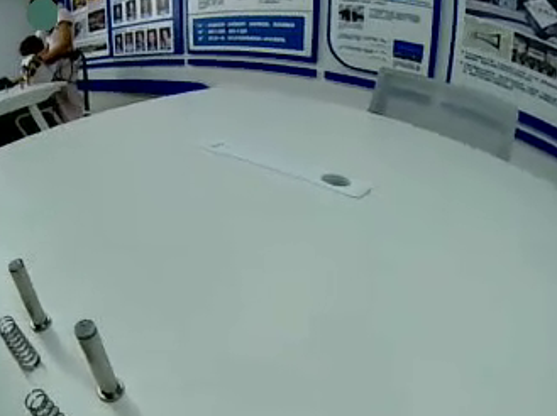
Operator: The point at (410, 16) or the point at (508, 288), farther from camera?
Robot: the point at (410, 16)
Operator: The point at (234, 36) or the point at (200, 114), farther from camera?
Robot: the point at (234, 36)
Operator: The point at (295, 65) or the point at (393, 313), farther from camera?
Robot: the point at (295, 65)
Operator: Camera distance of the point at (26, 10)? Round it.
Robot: around 3.2 m
